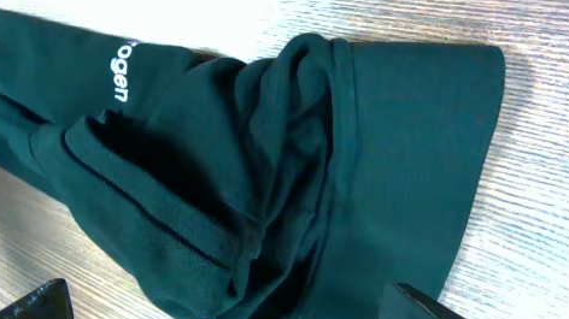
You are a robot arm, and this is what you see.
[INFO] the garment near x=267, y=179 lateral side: right
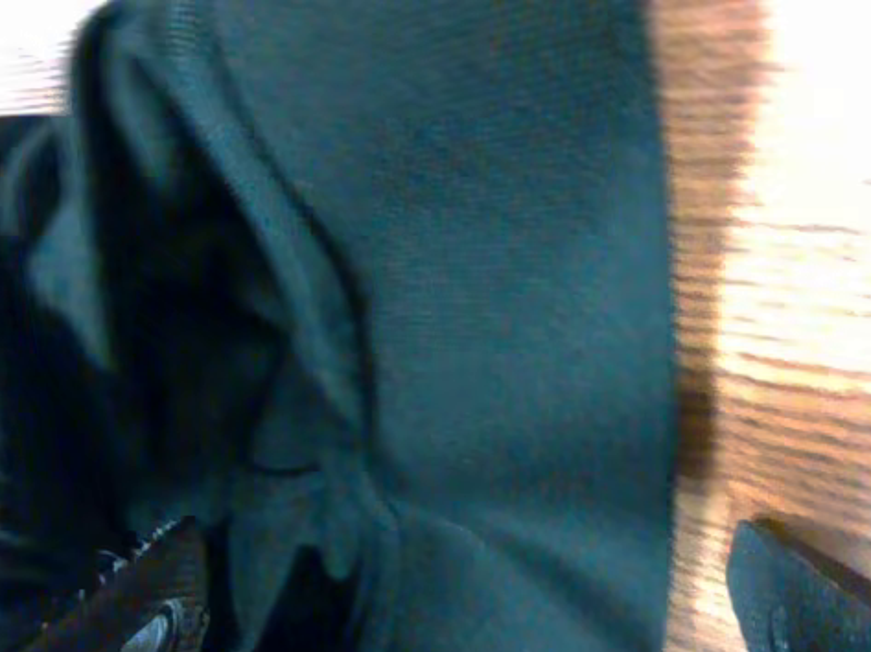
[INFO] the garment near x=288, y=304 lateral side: left
